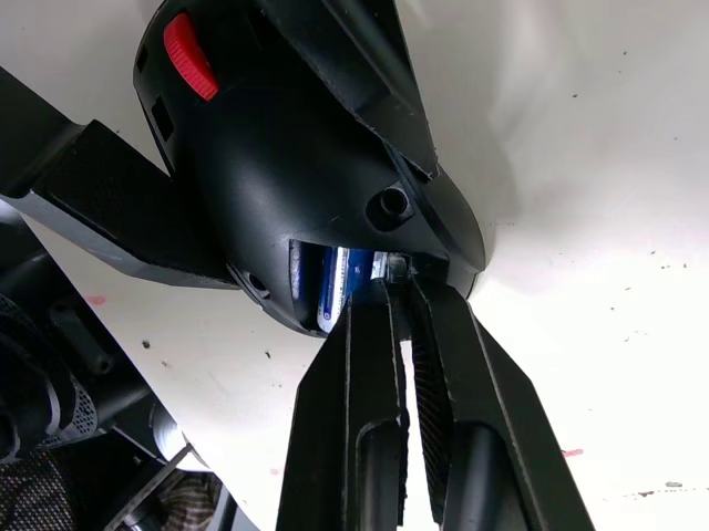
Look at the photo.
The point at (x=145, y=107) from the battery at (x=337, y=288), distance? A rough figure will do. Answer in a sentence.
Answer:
Taking depth into account, the point at (x=145, y=107) and the battery at (x=337, y=288) are 6 cm apart.
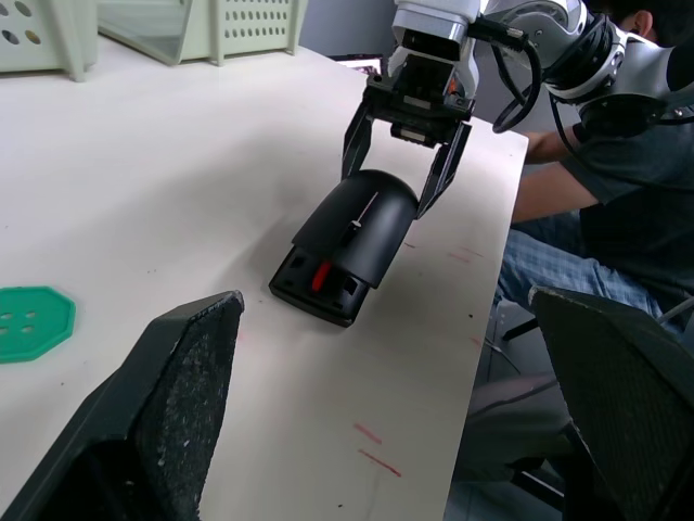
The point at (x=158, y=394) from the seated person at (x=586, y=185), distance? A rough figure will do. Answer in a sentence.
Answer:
Taking depth into account, the point at (x=158, y=394) and the seated person at (x=586, y=185) are 93 cm apart.
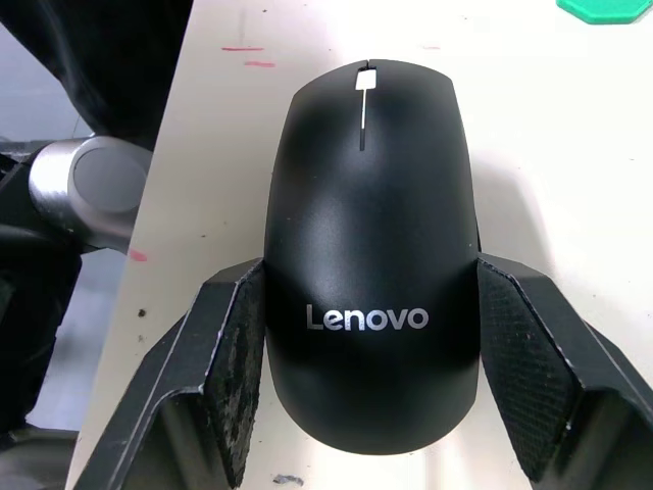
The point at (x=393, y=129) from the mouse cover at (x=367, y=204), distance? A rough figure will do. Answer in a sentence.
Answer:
Taking depth into account, the point at (x=393, y=129) and the mouse cover at (x=367, y=204) are 2 cm apart.
